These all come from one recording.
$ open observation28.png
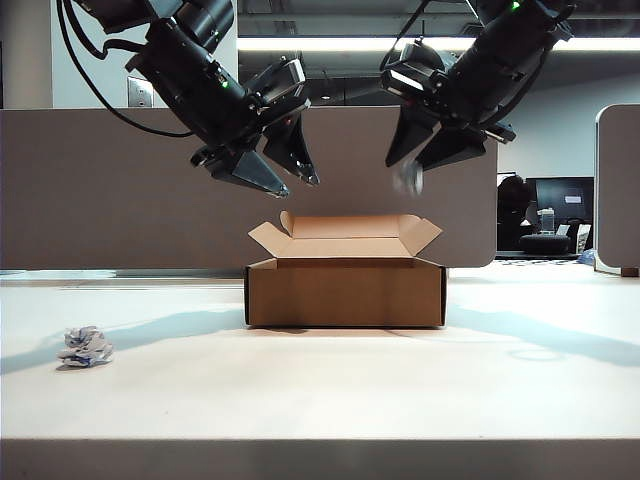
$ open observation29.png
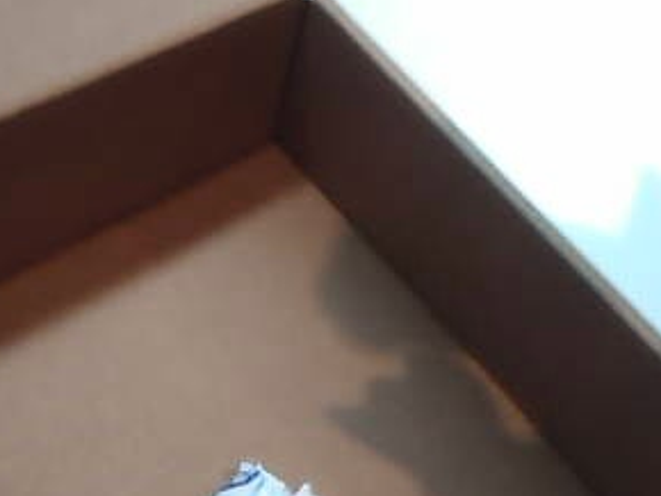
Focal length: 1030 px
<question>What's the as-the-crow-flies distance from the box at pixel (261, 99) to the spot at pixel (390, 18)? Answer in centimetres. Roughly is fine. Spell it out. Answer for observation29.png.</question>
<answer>eight centimetres</answer>
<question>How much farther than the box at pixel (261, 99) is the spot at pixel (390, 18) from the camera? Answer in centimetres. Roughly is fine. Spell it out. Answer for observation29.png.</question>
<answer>six centimetres</answer>
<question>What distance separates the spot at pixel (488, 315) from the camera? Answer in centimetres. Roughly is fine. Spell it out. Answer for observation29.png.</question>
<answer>twenty-nine centimetres</answer>
